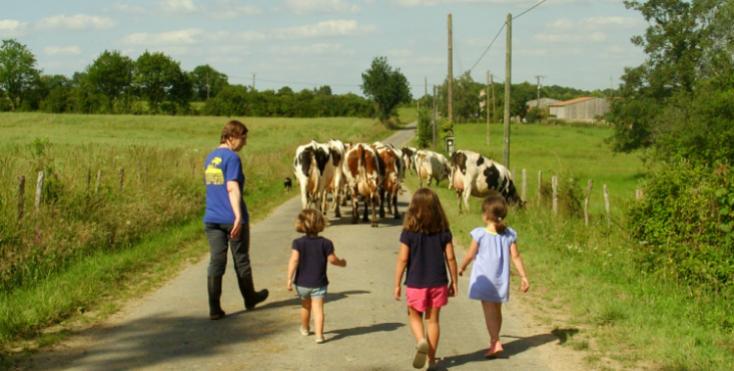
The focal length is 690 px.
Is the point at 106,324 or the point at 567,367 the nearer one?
the point at 567,367

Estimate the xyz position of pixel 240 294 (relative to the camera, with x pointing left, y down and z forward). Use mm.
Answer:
(1584, 1359, 8674)

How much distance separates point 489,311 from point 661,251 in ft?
13.5

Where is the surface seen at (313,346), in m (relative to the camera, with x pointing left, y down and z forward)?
(0.48, 1.46, 6.28)

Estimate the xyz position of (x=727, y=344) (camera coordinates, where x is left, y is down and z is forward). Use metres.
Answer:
(-3.26, 1.43, 6.15)

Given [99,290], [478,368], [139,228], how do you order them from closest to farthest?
[478,368] → [99,290] → [139,228]

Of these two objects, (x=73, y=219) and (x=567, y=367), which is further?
(x=73, y=219)

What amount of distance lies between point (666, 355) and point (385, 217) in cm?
1153

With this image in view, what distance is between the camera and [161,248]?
1143 centimetres

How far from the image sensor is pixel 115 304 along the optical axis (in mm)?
8004

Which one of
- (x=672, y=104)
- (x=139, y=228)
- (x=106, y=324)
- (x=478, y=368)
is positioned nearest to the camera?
(x=478, y=368)

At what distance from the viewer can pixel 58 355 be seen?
605cm

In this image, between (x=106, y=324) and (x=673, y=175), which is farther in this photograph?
(x=673, y=175)

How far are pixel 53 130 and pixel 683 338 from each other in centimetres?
6352

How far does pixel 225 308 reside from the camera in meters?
7.87

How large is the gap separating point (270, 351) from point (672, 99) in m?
41.7

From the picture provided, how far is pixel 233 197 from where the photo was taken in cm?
716

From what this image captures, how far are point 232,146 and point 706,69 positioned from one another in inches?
1535

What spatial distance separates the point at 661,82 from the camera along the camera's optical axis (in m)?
45.6

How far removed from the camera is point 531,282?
30.3ft

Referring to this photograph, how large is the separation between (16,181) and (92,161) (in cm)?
435

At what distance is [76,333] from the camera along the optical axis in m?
6.81

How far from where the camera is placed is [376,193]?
51.9 ft
